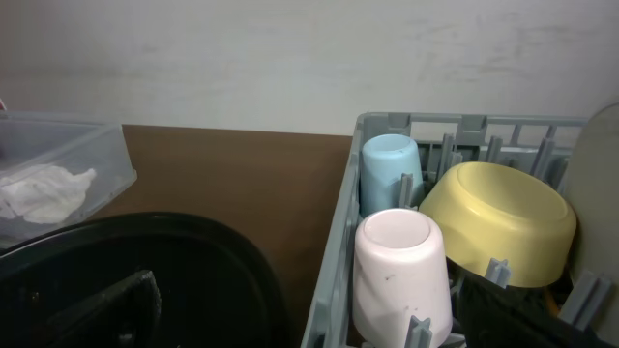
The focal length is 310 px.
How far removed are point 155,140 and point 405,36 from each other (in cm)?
53.2

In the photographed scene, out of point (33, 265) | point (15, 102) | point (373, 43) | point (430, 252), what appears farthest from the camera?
point (15, 102)

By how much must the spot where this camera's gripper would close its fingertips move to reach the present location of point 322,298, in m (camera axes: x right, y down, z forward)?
(0.009, 0.035, 0.080)

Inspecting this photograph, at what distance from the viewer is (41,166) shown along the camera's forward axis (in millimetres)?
358

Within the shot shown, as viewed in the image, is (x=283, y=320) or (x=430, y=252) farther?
(x=283, y=320)

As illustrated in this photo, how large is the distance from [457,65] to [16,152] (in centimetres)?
79.6

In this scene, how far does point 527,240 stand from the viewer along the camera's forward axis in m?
0.221

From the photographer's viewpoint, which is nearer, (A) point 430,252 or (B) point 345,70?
(A) point 430,252

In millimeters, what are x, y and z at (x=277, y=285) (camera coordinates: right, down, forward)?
(-28, 106, 295)

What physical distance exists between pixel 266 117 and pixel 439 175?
38.0 centimetres

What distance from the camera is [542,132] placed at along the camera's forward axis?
408mm

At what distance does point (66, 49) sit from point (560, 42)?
3.168 ft

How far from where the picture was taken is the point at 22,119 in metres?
0.526

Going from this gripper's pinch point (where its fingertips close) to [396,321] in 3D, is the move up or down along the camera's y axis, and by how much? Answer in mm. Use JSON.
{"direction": "down", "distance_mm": 63}

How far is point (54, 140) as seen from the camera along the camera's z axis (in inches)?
20.79

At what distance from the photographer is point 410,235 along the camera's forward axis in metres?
0.210

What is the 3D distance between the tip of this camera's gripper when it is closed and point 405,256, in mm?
119

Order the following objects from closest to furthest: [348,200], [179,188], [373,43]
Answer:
[348,200] < [179,188] < [373,43]

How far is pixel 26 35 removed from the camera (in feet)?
2.346

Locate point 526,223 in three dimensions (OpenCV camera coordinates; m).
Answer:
(0.157, 0.036, 0.222)

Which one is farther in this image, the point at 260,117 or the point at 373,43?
the point at 260,117

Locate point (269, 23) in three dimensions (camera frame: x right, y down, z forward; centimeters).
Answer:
(-6.8, -27.2, 56.8)

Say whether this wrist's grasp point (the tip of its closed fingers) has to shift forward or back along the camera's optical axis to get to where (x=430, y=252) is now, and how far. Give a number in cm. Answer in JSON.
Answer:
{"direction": "forward", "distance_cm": 10.3}

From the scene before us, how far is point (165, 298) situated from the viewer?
30.0 centimetres

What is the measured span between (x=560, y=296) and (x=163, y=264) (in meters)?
0.368

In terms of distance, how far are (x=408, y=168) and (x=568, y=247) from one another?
0.456 ft

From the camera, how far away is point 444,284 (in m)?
0.209
